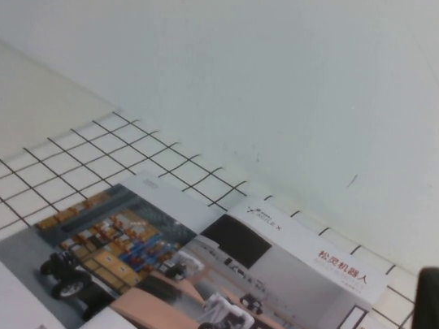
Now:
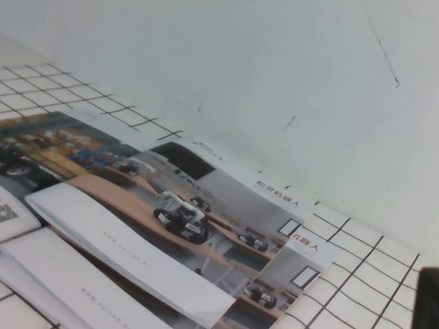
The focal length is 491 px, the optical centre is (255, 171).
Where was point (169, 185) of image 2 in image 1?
[217, 285]
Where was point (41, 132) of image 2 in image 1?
[99, 222]
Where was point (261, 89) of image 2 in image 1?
[316, 144]
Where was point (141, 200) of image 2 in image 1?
[185, 315]
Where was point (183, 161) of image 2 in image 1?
[235, 242]
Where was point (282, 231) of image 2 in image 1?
[343, 327]
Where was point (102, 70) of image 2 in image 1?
[162, 117]
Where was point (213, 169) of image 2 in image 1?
[269, 246]
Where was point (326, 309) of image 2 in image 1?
out of view
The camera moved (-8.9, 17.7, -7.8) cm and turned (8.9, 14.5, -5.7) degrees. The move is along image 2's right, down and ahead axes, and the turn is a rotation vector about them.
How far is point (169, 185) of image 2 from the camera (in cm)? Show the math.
Match in image 1: (217, 285)
Lens distortion: small
Corrected for the turn = (217, 285) rotated by (-8.9, -14.5, 5.7) degrees = (64, 367)
Disparity in y = 367 - 185 = 182 px
Pixels from centre = 367 - 171 = 196 px
Depth = (focal length · move down - pixels from centre · move ahead) / disparity = (491 · 17.7 - 196 · (-7.8)) / 182 = (8690.7 - (-1528.8)) / 182 = 10219.5 / 182 = 56.2 cm
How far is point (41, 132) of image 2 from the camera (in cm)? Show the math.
Match in image 1: (99, 222)
Lens distortion: small
Corrected for the turn = (99, 222) rotated by (-8.9, -14.5, 5.7) degrees = (-70, 288)
Disparity in y = 288 - 132 = 156 px
Pixels from centre = 288 - 171 = 117 px
Depth = (focal length · move down - pixels from centre · move ahead) / disparity = (491 · 17.7 - 117 · (-7.8)) / 156 = (8690.7 - (-912.6)) / 156 = 9603.3 / 156 = 61.6 cm
